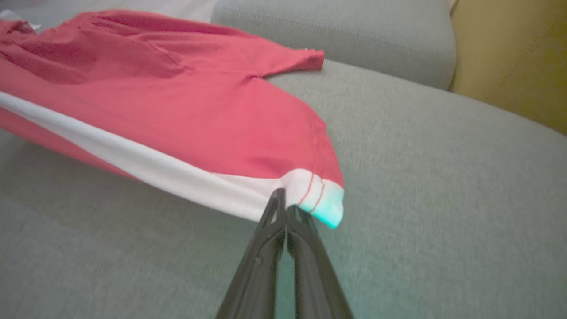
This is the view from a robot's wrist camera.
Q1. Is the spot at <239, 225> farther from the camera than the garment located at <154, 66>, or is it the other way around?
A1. the garment located at <154, 66>

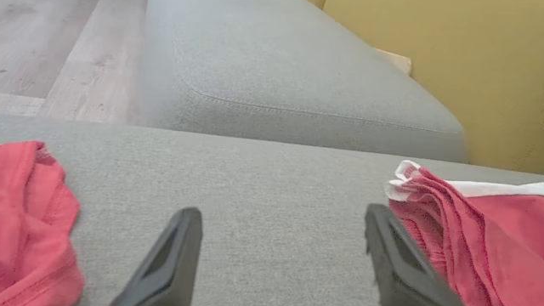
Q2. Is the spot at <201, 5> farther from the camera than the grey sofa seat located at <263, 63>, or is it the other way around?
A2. the spot at <201, 5>

